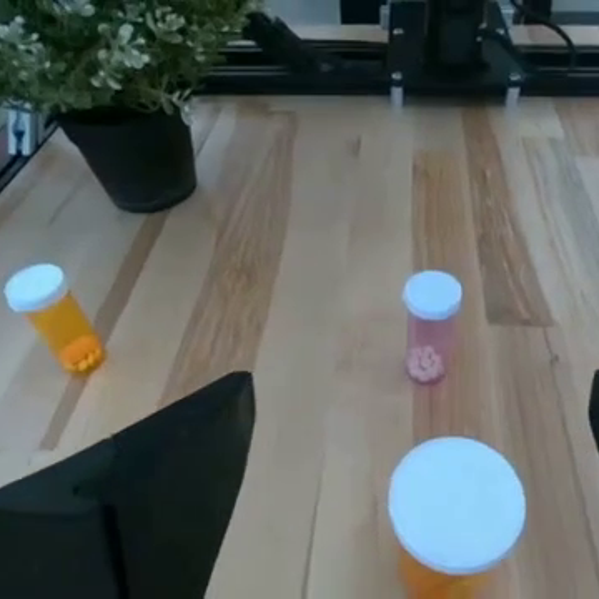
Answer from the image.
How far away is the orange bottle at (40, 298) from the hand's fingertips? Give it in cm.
About 22.6 centimeters
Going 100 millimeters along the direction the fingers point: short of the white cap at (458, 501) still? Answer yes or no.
No
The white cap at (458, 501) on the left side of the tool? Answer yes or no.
No
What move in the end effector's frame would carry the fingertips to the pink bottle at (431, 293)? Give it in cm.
1.7 centimeters right, 2.8 centimeters down and 14.2 centimeters forward
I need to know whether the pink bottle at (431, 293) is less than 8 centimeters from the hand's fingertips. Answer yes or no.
No
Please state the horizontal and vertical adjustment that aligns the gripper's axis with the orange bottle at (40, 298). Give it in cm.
17.0 centimeters left and 3.2 centimeters down
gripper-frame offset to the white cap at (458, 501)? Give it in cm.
1.8 centimeters right, 6.8 centimeters down and 4.8 centimeters forward
